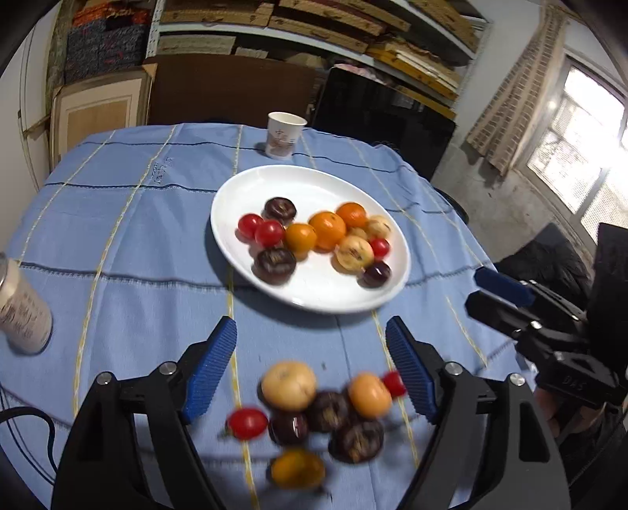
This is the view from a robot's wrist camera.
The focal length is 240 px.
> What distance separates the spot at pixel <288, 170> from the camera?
approximately 14.1 inches
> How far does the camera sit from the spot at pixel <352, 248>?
approximately 10.4 inches
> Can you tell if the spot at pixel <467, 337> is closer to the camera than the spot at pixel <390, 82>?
yes
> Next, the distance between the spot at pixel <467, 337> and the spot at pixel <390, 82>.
approximately 59.3 inches
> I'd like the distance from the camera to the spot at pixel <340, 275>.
approximately 11.0 inches
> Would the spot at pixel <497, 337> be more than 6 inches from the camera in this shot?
yes
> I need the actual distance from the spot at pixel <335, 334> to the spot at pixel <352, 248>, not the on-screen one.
approximately 3.8 inches
